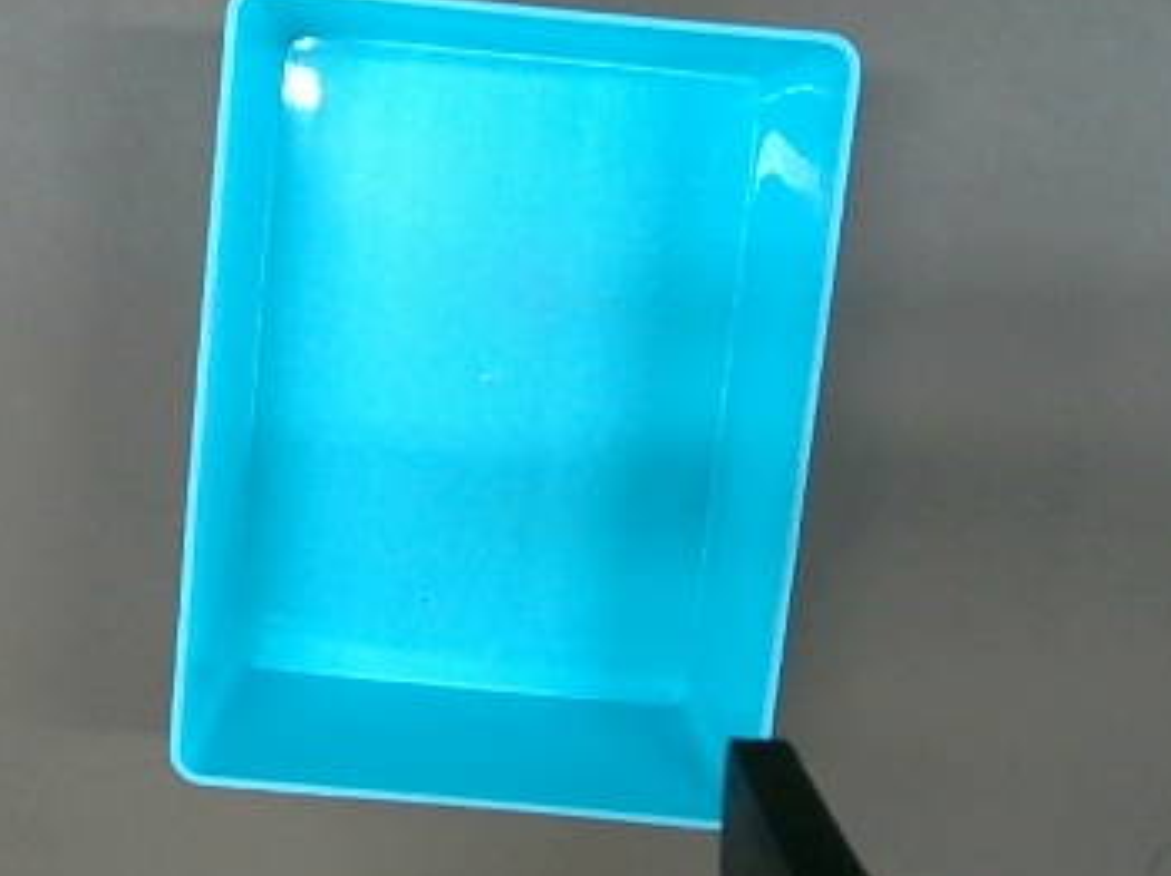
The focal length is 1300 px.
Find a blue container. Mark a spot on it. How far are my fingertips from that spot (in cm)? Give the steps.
Where the fingertips would meet: pixel (340, 812), depth: about 16.4 cm
Blue container: pixel (520, 275), depth: about 59.9 cm
Forward = object depth - fingertip depth = 59.9 - 16.4 = 43.5 cm
Right of the fingertips: about 5.6 cm
Down from the fingertips: about -8.4 cm
Distance = sqrt(forward^2 + right^2 + down^2) = sqrt(43.5^2 + 5.6^2 + (-8.4)^2) = 44.7 cm
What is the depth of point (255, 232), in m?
0.573
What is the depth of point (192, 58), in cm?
58.6
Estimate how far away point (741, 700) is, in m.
0.549
